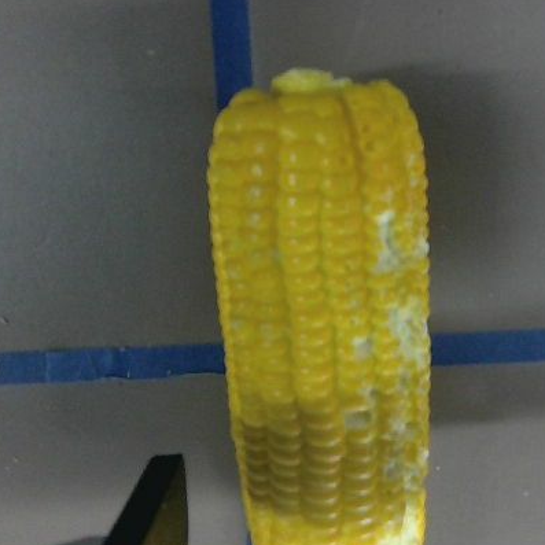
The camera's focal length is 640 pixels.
If the corn drifted to the right in the image and the blue tape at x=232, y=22 didn't move, would the two get closer horizontally?
a) yes b) no

b

If this shot were printed on clear film and looked at from the back, would the corn appear on the left or right of the blue tape?
a) right b) left

b

When a scanner sweeps this picture from top to bottom, does it reach the blue tape later than the corn?
a) no b) yes

a

